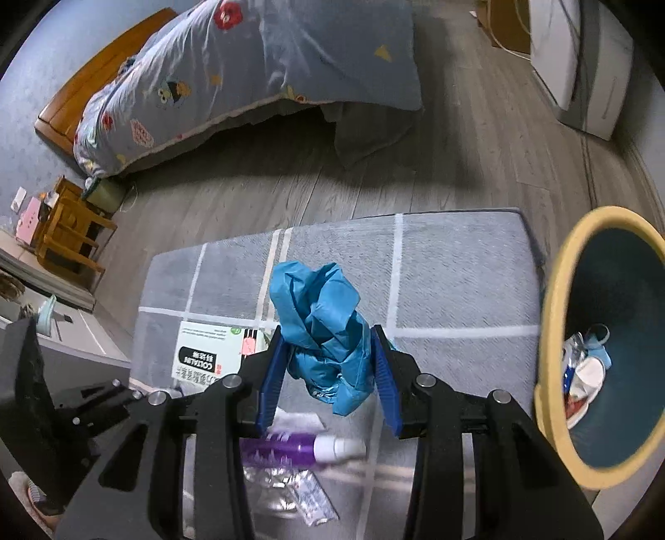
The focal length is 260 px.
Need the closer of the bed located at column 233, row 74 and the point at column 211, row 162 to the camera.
bed located at column 233, row 74

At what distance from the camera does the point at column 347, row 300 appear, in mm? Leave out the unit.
103

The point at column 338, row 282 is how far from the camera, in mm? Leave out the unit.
107

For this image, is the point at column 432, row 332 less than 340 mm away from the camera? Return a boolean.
True

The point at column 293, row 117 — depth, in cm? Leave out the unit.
76.4

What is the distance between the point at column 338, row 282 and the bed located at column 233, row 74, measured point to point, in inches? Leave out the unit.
23.1

